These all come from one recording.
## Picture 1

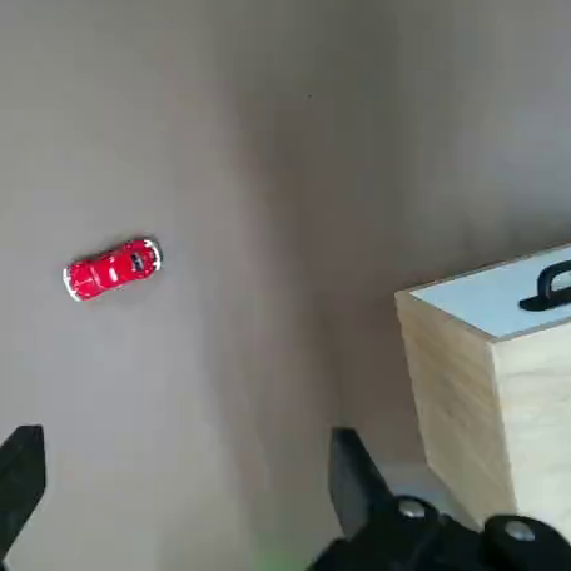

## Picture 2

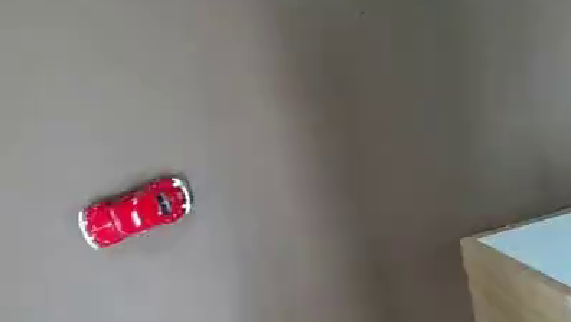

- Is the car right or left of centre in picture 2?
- left
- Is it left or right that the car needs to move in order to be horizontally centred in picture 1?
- right
